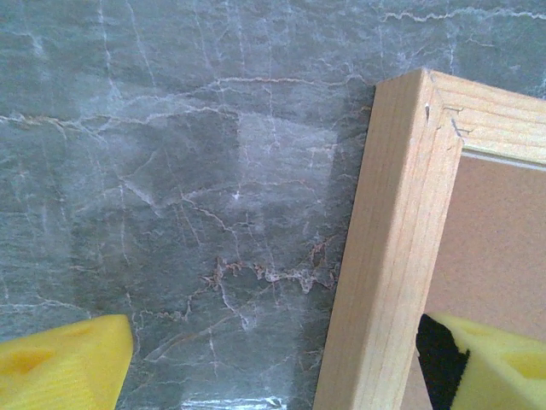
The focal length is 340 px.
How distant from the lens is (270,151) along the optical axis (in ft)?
0.362

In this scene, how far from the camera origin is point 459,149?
98 millimetres

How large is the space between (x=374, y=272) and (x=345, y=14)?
83mm

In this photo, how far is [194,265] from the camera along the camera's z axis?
11.1 centimetres

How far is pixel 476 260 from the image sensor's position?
13.6 cm

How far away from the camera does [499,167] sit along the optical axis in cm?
12.9

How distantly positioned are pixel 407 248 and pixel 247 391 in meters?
0.079

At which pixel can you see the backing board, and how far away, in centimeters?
(503,248), 13.8 centimeters

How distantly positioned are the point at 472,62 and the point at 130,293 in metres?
0.143

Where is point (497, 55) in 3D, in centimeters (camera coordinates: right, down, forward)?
(8.4, -5.5, 12.2)

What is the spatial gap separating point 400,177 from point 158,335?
0.093 meters

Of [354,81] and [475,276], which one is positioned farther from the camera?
[475,276]

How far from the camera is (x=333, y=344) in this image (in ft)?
0.401

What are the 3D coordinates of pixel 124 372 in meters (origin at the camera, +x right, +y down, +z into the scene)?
(-0.040, 0.046, 0.092)

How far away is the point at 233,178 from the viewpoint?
109 mm

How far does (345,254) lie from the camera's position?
0.120m

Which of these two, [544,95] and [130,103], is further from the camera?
[544,95]
